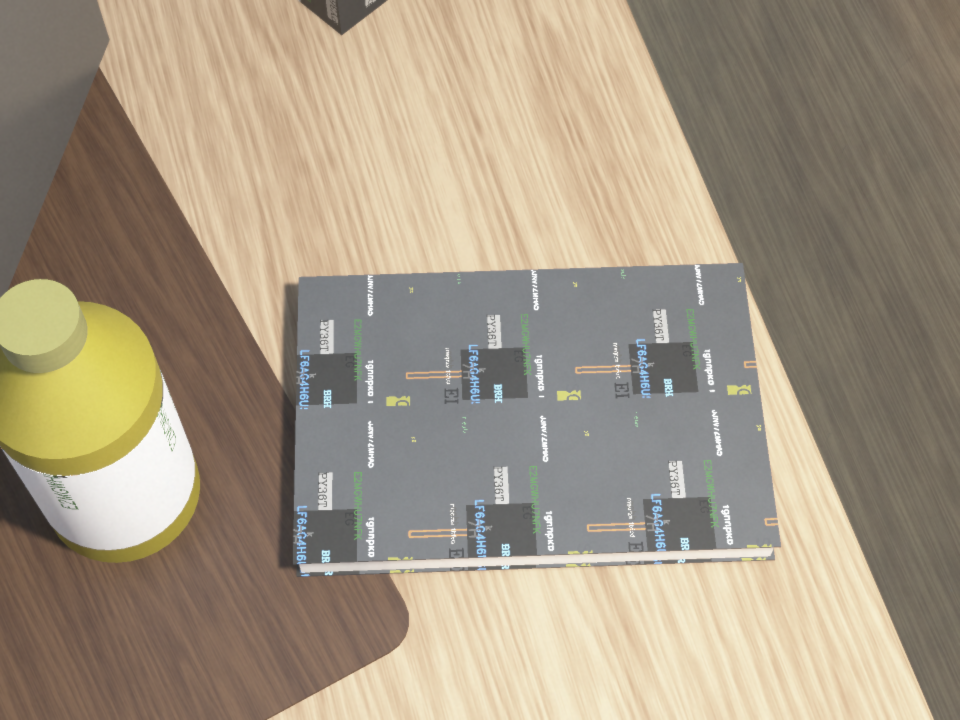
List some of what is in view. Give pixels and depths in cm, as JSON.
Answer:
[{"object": "book", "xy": [529, 421], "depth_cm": 66.8}]

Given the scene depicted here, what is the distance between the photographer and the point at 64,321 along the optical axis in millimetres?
537

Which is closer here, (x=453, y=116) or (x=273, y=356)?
(x=273, y=356)

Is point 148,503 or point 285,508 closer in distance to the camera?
point 148,503

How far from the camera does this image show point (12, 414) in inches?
21.96

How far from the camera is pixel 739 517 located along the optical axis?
2.124ft

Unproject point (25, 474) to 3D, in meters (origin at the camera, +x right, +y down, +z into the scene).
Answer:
(-0.170, 0.043, 0.587)

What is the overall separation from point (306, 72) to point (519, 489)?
25.4cm

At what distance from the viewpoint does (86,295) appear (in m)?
0.715

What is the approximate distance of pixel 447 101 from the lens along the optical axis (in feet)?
2.525

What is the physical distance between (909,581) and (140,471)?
523mm

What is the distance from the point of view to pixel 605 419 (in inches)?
26.32

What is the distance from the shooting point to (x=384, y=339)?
27.04 inches

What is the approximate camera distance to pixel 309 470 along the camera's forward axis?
657 mm

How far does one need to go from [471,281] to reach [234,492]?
0.140 metres

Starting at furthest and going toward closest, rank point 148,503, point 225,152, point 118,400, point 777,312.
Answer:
point 777,312 → point 225,152 → point 148,503 → point 118,400

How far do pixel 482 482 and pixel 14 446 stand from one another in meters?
0.192

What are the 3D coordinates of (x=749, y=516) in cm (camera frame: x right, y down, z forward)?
(11.1, 6.5, 64.8)
